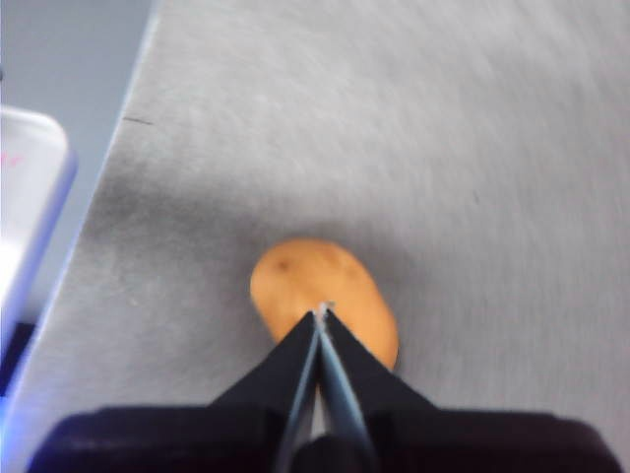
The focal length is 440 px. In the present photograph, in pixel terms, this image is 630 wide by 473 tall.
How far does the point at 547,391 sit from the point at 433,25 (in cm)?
28.2

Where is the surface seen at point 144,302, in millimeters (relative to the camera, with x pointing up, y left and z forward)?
(-38, 102, 253)

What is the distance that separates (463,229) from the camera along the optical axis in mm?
299

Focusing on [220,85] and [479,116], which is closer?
[220,85]

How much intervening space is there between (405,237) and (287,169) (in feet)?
0.295

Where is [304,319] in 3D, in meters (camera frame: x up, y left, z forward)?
(-0.023, 0.005, 0.121)

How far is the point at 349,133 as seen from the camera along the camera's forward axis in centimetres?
31.3

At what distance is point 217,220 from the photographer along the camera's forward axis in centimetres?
27.7

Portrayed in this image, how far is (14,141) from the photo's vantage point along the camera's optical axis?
0.889ft

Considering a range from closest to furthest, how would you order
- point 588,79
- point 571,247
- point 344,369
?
point 344,369 < point 571,247 < point 588,79

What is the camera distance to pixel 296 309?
210 millimetres

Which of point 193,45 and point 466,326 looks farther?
point 193,45

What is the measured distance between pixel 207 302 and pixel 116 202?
8.4cm

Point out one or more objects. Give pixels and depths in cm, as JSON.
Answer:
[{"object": "potato", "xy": [306, 281], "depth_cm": 21.6}]

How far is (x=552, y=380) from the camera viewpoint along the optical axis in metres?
0.272

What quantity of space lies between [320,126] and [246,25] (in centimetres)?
10.0

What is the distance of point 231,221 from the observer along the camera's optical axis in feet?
0.913

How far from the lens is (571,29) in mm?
380
